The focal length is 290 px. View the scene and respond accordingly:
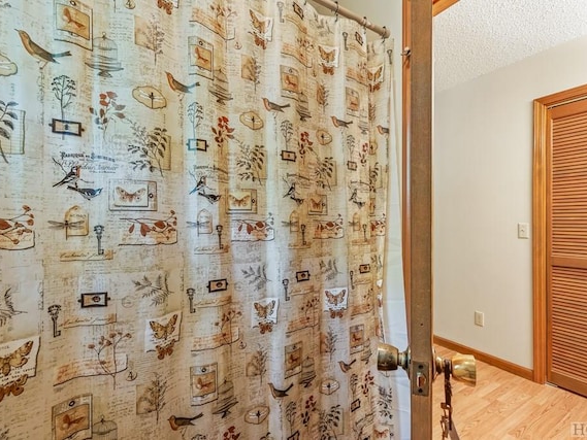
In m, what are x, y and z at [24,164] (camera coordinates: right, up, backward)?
(-0.54, 0.11, -0.61)

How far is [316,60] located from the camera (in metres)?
1.03

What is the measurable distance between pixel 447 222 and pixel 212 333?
2.07 meters

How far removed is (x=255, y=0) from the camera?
89 cm

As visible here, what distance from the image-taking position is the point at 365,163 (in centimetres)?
111

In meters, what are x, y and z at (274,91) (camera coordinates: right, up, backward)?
(-0.06, 0.41, -0.91)

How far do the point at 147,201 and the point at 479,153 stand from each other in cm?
221

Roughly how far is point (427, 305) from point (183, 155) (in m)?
0.69

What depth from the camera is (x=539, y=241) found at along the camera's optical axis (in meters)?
1.71

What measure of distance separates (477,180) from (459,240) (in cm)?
47

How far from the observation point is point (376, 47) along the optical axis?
1.14 meters

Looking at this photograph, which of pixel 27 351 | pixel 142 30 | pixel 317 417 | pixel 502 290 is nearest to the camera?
pixel 27 351

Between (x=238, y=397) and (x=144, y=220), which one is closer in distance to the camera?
(x=144, y=220)

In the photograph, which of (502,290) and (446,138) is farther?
(446,138)

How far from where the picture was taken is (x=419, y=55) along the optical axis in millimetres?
357

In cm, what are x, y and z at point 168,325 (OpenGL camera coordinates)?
(-32, -27, -75)

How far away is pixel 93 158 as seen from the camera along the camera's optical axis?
68 cm

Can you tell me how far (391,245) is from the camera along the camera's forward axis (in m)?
1.14

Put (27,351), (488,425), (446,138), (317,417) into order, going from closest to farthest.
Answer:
(27,351)
(317,417)
(488,425)
(446,138)

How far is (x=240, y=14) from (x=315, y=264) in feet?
2.67

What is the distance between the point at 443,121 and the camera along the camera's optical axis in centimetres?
224

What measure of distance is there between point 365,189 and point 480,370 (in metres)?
1.72

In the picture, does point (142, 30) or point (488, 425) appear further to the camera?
point (488, 425)
